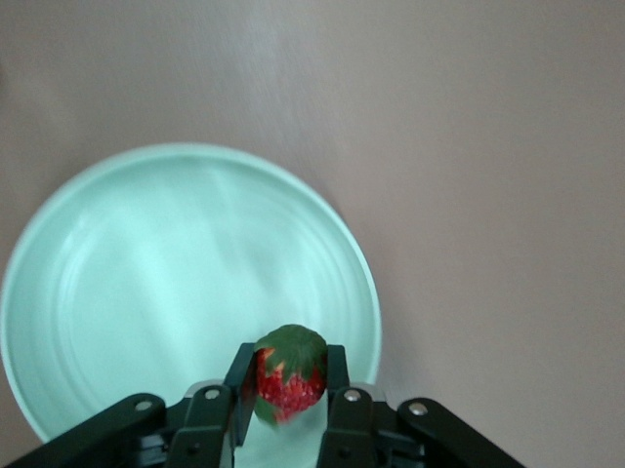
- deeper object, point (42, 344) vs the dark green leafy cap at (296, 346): Point (42, 344).
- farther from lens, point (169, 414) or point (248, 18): Point (248, 18).
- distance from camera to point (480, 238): 23.1 centimeters.
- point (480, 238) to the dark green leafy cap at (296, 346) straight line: 14.4 centimeters.
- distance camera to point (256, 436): 22.6 centimeters.
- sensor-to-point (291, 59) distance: 21.2 centimeters.
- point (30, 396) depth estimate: 20.2 centimeters.
